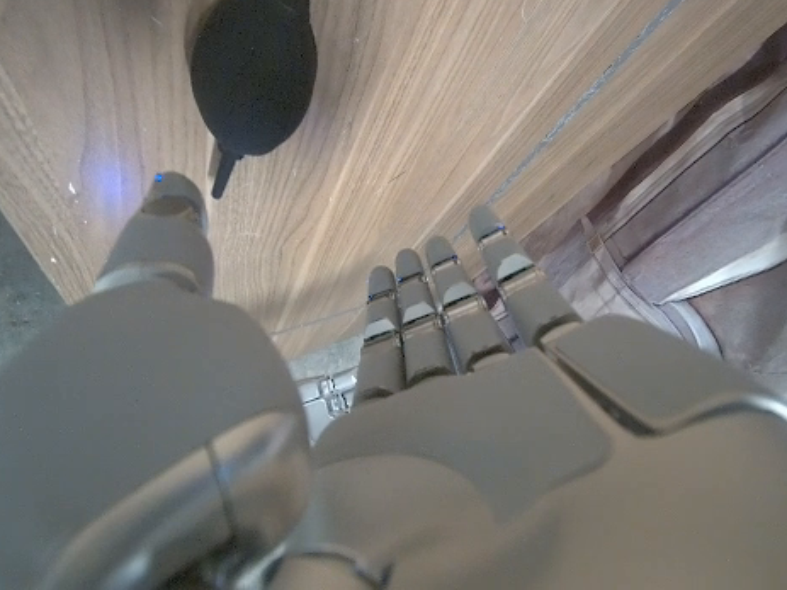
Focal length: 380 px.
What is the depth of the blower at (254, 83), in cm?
16.7
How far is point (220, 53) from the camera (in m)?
0.158
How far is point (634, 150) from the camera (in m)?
0.591
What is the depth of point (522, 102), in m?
0.349
